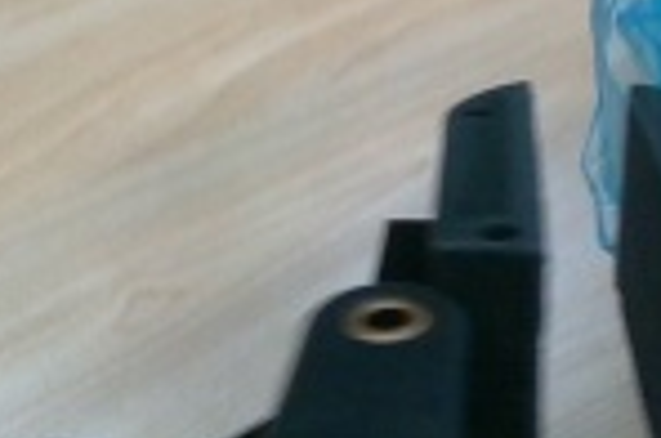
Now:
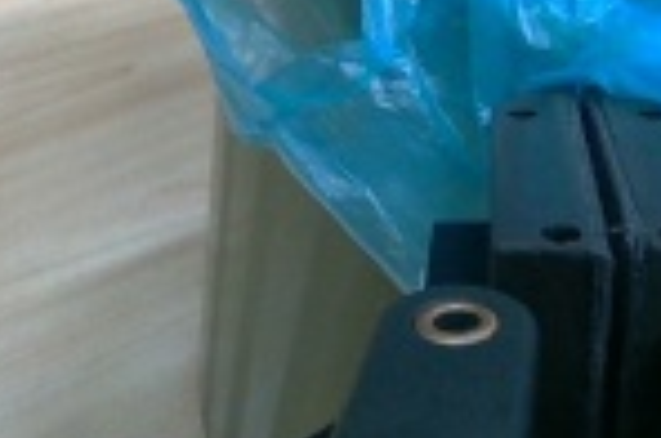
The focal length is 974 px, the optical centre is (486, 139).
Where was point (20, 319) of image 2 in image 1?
out of view
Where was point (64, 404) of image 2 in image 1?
out of view
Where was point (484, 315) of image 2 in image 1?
on the gripper
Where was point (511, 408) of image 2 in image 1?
on the gripper
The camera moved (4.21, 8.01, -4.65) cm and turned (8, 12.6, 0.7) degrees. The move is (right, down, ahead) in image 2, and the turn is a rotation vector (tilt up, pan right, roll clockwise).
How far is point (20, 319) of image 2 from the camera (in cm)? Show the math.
Same point in image 1: out of view, so can't triangulate
Estimated depth ≈ 27.5 cm
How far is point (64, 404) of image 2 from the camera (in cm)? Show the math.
Same point in image 1: out of view, so can't triangulate
Estimated depth ≈ 26.2 cm
